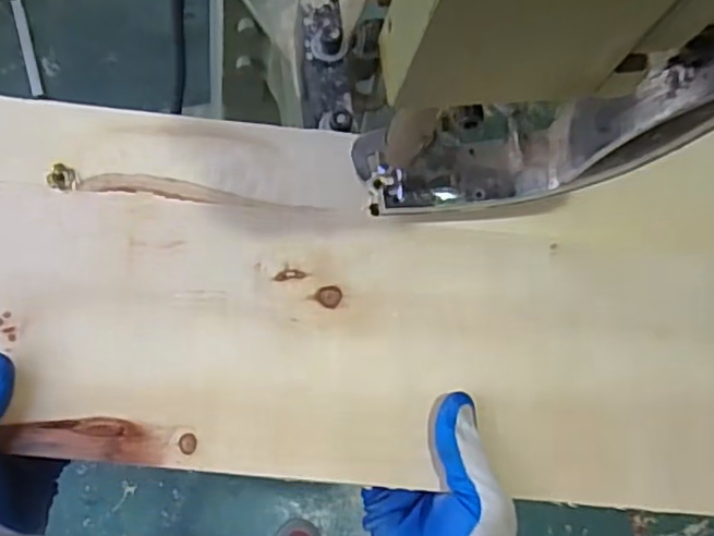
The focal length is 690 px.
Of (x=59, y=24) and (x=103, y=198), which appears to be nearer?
(x=103, y=198)

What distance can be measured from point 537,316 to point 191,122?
0.821ft

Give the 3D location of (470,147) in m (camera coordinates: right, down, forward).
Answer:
(0.063, -0.070, 0.450)

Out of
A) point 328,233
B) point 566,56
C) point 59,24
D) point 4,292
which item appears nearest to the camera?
point 566,56

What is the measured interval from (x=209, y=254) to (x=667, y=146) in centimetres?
25.3

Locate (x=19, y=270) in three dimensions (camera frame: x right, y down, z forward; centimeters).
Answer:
(-20.4, 0.1, 38.8)

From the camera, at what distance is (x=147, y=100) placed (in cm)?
163.2

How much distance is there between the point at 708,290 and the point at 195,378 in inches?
12.99

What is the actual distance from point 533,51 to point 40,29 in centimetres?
161.0

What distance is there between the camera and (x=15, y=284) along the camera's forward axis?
386 millimetres

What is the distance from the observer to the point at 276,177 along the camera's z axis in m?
0.442

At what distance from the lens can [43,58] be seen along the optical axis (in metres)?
1.560

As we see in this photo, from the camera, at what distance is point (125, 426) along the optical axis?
383 millimetres

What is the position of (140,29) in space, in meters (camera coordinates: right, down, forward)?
(-0.521, -0.556, 1.619)

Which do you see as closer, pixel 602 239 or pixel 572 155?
pixel 572 155

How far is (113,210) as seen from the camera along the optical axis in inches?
16.33

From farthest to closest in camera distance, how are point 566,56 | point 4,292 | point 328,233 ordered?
1. point 328,233
2. point 4,292
3. point 566,56

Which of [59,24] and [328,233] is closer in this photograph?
[328,233]

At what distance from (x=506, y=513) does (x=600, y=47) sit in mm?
249

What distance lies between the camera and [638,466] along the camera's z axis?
0.453 m

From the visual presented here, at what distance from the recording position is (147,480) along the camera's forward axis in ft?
4.243

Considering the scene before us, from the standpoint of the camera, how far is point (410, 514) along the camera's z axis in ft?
1.394

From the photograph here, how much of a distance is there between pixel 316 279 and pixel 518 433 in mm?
154
